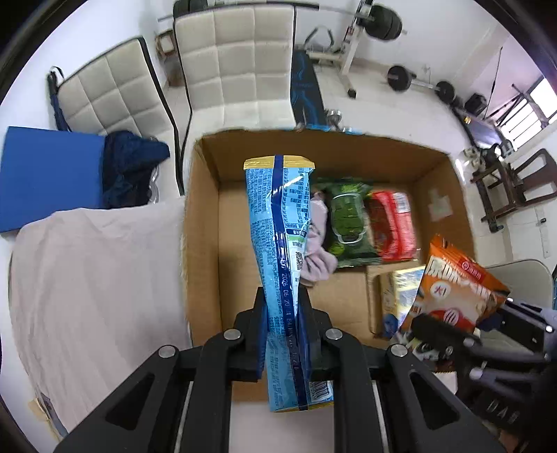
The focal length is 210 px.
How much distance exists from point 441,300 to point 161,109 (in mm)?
833

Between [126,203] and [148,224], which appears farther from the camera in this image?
[126,203]

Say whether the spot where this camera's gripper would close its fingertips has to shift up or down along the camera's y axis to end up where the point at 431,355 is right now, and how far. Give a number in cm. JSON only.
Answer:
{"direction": "down", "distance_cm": 4.8}

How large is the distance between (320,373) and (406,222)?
264 millimetres

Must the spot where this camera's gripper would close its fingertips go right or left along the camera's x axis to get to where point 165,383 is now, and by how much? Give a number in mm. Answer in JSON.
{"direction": "left", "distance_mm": 34}

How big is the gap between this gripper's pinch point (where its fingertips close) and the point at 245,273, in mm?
133

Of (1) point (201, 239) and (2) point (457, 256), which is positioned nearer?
(2) point (457, 256)

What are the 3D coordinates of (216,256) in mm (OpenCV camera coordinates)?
(-76, 24, 243)

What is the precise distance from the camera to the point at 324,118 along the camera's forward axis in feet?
3.442

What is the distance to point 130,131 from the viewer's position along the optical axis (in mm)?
552

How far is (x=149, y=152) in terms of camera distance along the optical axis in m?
0.565

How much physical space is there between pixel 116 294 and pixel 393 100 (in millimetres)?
2055

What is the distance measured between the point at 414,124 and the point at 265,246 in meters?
1.862

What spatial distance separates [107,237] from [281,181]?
303 mm

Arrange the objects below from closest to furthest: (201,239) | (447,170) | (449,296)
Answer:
(449,296) → (201,239) → (447,170)

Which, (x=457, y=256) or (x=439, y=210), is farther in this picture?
(x=439, y=210)

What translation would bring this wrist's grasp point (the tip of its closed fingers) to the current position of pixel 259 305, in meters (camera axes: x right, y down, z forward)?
(-0.009, -0.003, -0.036)

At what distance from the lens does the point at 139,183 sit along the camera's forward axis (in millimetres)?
554

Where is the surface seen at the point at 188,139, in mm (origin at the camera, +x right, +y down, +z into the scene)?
(-322, -338, 644)

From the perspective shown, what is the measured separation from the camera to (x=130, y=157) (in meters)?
0.531

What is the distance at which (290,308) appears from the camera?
9.4cm

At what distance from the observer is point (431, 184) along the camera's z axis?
0.849 ft

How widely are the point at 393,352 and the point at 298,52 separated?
173.8 cm

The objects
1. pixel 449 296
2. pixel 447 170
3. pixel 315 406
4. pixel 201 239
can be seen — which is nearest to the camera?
pixel 315 406

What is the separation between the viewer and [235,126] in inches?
26.40

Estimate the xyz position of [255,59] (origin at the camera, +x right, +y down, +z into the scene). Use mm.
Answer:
(-84, -586, 526)

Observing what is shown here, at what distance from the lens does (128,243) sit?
0.825 feet
